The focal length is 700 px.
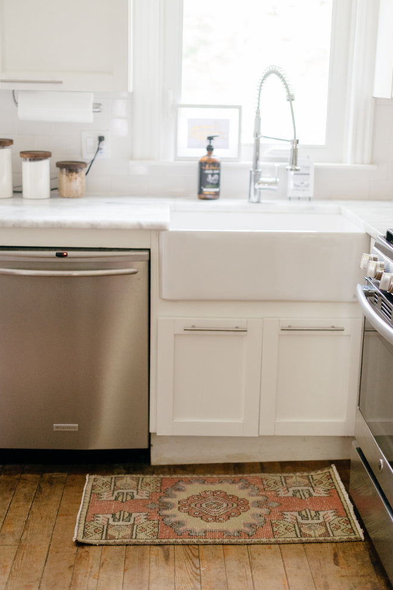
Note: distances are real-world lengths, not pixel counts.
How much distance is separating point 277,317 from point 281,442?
1.73 ft

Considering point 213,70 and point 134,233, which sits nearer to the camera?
point 134,233

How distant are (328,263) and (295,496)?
2.71 feet

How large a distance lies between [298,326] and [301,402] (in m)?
0.30

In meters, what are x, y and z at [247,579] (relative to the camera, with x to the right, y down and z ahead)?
(0.15, 0.83, 2.03)

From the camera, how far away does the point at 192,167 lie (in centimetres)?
306

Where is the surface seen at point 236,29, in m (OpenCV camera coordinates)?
(0.17, -1.14, 3.00)

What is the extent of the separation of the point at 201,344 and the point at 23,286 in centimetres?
65

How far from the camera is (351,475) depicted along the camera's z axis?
2356 millimetres

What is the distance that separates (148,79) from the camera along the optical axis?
2.98m

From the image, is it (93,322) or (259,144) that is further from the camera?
(259,144)

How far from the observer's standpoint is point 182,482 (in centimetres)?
254

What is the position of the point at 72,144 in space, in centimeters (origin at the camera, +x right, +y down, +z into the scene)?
(-54, -65, 303)

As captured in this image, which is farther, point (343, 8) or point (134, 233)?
point (343, 8)

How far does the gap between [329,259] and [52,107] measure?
1.27 m

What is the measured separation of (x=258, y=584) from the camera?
2012 millimetres

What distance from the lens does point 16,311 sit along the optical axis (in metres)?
2.41

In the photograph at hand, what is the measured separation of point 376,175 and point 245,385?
119 cm

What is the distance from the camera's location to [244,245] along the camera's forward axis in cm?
241

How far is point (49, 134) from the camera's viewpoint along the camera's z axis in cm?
302

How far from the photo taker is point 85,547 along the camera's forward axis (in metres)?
2.16
